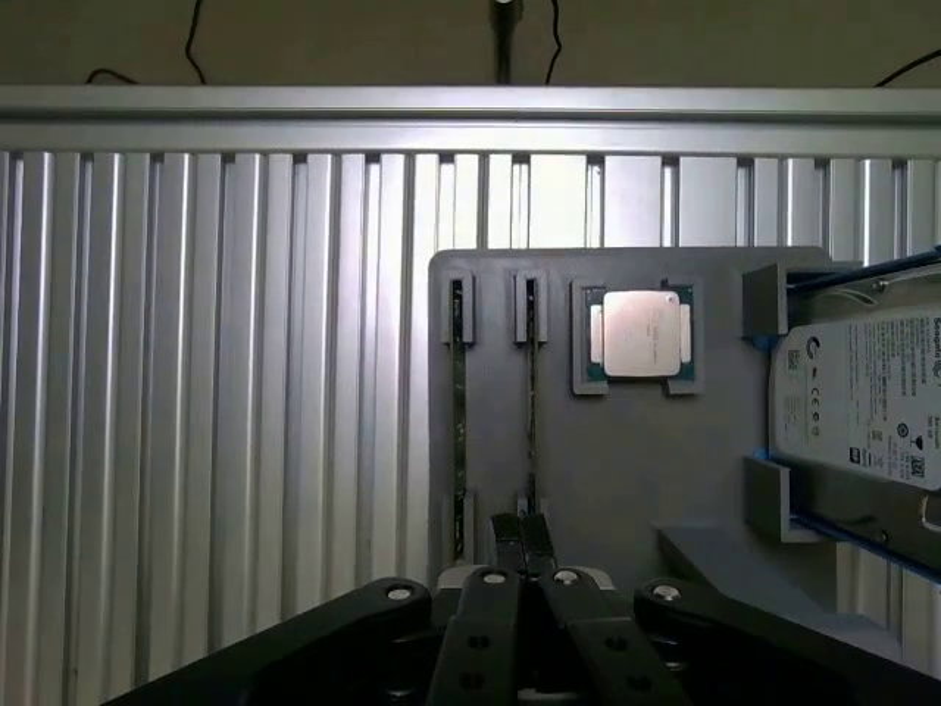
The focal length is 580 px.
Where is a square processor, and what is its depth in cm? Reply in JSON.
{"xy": [641, 334], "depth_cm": 28.3}
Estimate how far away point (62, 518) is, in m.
0.31
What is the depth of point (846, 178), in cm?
30.2
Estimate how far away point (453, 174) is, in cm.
31.2
